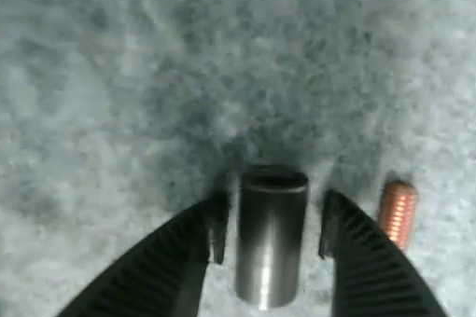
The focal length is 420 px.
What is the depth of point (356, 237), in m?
0.106
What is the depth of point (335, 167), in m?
0.141
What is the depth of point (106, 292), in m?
0.087
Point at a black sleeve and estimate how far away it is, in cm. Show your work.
Position in the image: (272, 250)
Endpoints: (238, 236), (301, 239)
Apparent size = √((301 - 238)² + (239 - 236)²) = 63 px
True size ≈ 2.0 cm
Depth = focal length × true size / apparent size = 420 × 2.0 / 63 = 13.3 cm
